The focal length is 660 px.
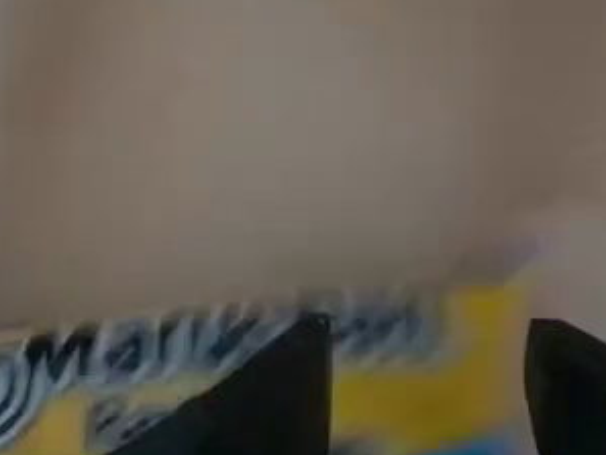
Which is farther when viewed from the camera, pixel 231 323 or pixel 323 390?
pixel 231 323

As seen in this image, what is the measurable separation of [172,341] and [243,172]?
1.75 inches

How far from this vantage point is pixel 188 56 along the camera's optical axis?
0.542 feet

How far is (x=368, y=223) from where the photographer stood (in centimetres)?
16.0

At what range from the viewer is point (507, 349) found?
0.495 feet

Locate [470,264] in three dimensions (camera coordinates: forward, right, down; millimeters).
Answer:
(158, 41, 9)

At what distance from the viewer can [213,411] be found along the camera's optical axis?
0.236ft

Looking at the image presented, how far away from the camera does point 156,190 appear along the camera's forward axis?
0.533ft

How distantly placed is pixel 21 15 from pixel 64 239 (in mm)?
56

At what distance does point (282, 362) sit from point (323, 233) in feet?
0.252

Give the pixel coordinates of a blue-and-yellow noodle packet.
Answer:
(213, 374)

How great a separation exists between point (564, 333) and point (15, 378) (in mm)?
105

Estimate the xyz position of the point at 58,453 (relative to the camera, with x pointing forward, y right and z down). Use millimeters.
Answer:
(130, -46, 43)

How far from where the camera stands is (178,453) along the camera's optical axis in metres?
0.063

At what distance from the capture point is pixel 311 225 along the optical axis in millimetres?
160

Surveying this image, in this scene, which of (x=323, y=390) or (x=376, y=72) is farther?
(x=376, y=72)

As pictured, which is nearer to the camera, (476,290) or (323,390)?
(323,390)

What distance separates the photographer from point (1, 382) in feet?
0.449
